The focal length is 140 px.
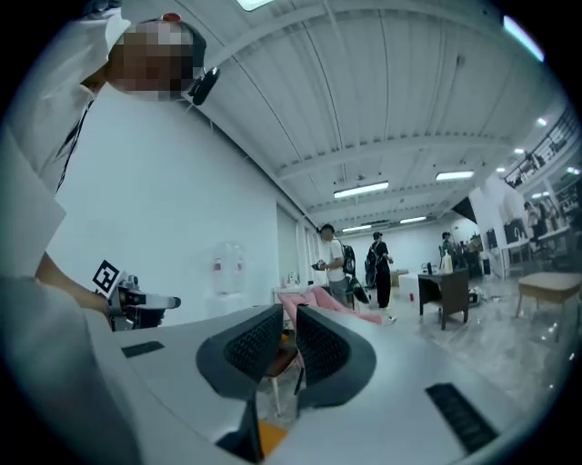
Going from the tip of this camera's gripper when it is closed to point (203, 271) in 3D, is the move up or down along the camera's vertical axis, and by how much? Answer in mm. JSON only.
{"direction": "down", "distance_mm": 248}

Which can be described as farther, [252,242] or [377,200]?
[377,200]

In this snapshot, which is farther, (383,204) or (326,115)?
(383,204)

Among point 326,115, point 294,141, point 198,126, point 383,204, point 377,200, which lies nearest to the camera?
point 198,126

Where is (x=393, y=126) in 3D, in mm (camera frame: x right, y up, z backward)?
(1543, 1700, -1486)

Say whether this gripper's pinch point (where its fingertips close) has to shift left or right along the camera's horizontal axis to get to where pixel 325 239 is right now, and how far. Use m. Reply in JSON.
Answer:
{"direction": "right", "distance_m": 0.481}

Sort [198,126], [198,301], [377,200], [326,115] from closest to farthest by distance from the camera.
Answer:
[198,301], [198,126], [326,115], [377,200]

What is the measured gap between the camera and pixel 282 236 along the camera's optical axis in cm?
313.9

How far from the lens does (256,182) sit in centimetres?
214.6

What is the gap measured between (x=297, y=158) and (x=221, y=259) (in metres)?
2.064

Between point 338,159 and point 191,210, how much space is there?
2.182 metres

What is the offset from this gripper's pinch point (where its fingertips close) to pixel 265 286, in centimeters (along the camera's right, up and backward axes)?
(-37.5, -65.5, -178.9)

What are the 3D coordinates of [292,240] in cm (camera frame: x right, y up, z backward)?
(-0.8, -8.0, -364.3)

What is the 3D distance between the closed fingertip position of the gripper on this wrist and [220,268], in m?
1.152

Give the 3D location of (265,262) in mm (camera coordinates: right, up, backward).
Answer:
(-408, -381, -1997)

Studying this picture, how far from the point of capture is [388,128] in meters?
1.533

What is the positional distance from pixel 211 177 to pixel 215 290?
115.9 cm

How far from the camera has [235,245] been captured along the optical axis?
118.9 cm

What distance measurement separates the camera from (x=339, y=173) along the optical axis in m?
2.672

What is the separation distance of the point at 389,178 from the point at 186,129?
3862mm

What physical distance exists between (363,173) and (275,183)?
1.926 m

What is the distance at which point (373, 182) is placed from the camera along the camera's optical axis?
2.927m

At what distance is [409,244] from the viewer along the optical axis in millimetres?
4288

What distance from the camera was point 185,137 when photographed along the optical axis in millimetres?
1004

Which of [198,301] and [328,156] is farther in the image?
[328,156]

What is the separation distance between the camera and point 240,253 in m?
1.213

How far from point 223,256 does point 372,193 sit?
12.919 ft
